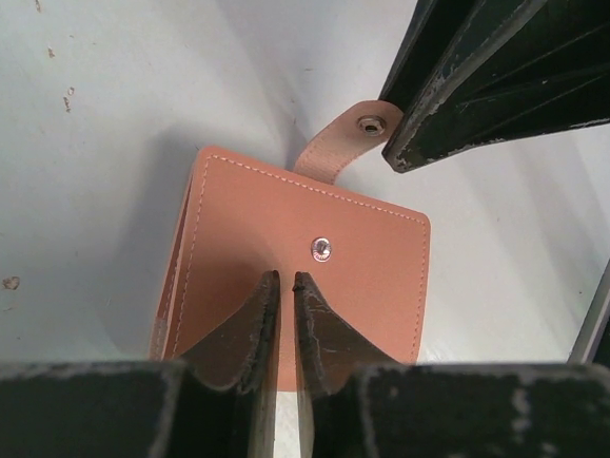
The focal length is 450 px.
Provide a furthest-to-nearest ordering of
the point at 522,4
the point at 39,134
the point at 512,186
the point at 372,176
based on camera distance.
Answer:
the point at 512,186 > the point at 372,176 > the point at 39,134 > the point at 522,4

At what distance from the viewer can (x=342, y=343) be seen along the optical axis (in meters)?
0.087

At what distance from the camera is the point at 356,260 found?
17.2 centimetres

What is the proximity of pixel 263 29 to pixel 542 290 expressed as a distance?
239 mm

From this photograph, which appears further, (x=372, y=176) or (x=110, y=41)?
(x=372, y=176)

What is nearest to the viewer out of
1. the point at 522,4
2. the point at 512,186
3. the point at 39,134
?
the point at 522,4

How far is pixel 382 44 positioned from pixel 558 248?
19.5cm

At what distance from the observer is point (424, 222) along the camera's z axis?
190mm

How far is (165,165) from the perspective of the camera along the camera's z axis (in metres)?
0.156

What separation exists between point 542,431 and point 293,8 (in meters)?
0.202

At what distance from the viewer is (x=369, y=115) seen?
158mm

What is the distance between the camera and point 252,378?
66mm

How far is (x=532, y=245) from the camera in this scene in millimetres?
298

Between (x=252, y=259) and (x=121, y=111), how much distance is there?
0.066 m

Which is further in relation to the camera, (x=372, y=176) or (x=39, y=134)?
(x=372, y=176)

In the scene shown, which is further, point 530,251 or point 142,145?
point 530,251

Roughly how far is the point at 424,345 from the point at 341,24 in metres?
0.160

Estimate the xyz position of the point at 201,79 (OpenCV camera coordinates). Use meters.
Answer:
(-0.039, -0.056, 0.168)

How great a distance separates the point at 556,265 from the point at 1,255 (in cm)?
32.1

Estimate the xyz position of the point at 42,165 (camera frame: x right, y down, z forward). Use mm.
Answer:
(-79, -19, 133)

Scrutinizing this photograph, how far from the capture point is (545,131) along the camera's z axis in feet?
0.475

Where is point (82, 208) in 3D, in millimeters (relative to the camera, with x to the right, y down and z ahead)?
(-69, -6, 138)

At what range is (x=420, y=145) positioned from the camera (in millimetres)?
153
